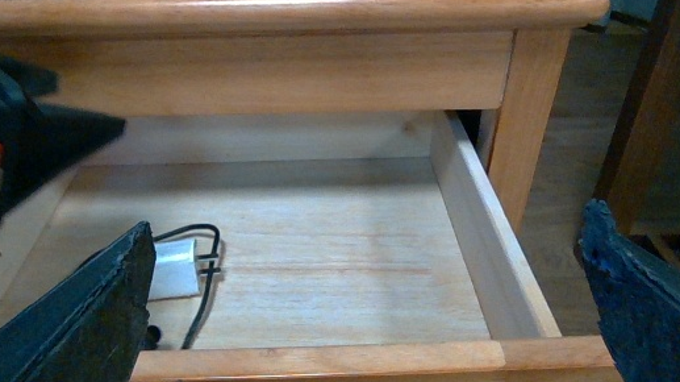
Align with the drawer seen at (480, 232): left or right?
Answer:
Right.
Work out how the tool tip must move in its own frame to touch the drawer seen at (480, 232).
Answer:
Right: 103 mm, down: 176 mm, forward: 194 mm.
